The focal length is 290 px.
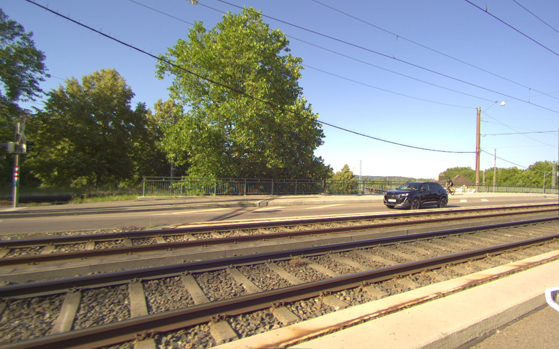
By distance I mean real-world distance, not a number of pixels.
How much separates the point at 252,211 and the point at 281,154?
9485 mm

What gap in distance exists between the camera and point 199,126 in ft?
59.6

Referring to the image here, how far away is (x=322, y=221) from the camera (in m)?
9.28

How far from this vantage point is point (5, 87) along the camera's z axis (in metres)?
20.9

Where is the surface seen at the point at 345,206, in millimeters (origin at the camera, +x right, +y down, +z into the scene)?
(3476, 1573, 15586)

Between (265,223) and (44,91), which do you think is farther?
(44,91)

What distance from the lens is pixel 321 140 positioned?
26560 mm

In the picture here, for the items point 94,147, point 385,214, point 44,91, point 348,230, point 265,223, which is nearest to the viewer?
point 348,230

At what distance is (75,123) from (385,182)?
29196 mm

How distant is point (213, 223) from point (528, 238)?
783cm

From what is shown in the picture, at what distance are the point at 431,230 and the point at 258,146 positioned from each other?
56.8 feet

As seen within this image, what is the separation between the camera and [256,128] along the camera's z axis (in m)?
20.1

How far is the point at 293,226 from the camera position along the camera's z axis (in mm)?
8345

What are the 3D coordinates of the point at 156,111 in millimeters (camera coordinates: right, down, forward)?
(-15896, -7957, 36460)

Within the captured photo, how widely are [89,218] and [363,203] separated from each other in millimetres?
14260

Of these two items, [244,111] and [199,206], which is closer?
[199,206]

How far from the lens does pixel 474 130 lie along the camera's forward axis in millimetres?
38862

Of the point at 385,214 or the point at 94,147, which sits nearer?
the point at 385,214

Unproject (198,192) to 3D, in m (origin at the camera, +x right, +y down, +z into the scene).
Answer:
(-5.89, 1.09, 20.44)

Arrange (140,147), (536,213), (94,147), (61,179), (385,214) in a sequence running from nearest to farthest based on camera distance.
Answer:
(385,214) < (536,213) < (61,179) < (94,147) < (140,147)

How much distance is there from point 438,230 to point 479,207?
8.74 meters

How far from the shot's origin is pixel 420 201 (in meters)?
15.8

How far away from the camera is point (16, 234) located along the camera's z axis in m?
6.38
